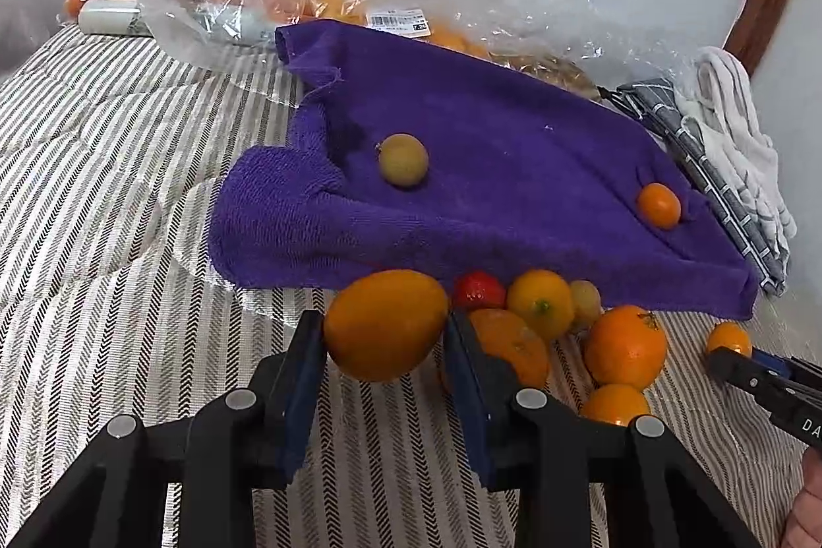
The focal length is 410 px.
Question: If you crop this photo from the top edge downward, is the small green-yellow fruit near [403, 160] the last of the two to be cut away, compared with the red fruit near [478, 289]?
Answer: no

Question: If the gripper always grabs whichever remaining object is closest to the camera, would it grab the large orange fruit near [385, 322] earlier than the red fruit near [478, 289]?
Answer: yes

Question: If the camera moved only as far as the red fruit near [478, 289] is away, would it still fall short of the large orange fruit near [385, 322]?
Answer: no

